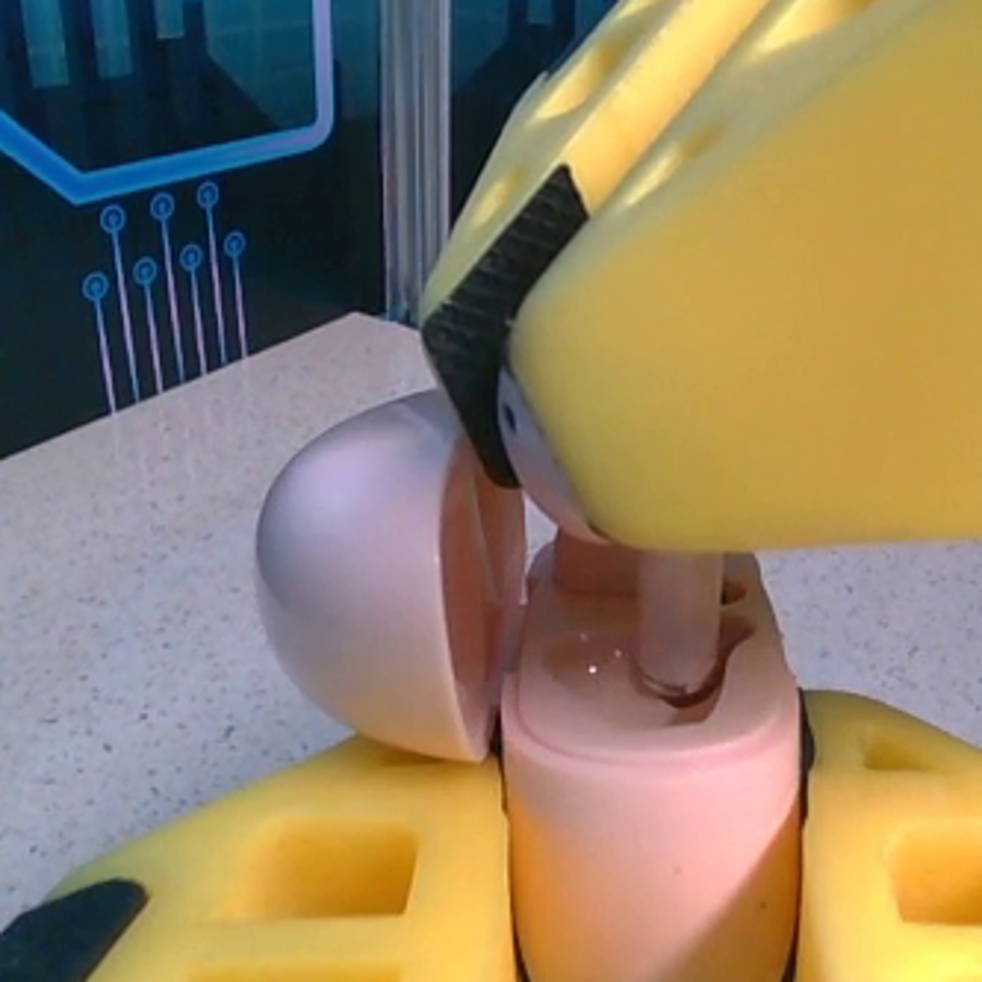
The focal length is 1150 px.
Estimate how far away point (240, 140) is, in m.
0.781
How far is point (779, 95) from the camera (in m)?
0.057
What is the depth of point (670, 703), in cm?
7.4
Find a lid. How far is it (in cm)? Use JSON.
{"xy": [390, 544], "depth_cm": 7.0}
